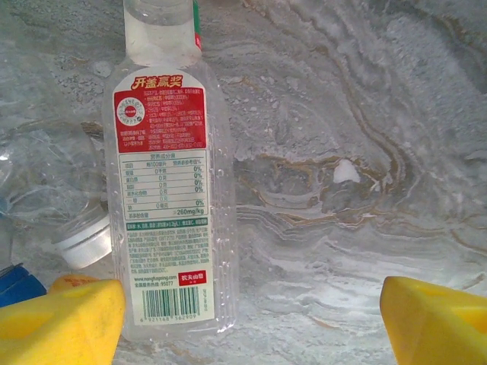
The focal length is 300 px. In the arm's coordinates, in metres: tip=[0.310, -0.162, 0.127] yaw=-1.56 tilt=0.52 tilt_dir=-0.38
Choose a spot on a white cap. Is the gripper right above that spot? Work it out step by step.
White cap: at (90, 245)
Spot straight below the gripper: (228, 259)
Error right in the picture ≈ -0.070 m
Error up in the picture ≈ 0.005 m
Picture right, in the arm's axes = (cos(yaw), sin(yaw)) = (cos(-1.56), sin(-1.56)) = (0.011, -1.000)
Picture up, in the arm's axes = (-sin(yaw), cos(yaw)) = (1.000, 0.011)
Move = error right × picture right + error up × picture up = -0.070 × (0.011, -1.000) + 0.005 × (1.000, 0.011) = (0.004, 0.070) m
Target = tip + move = (0.310, -0.162) + (0.004, 0.070) = (0.314, -0.092) m
Length of the move = √(0.004² + 0.070²) = 0.070 m
Lined up (within 0.02 m)? 0.070 ≥ 0.02, so no
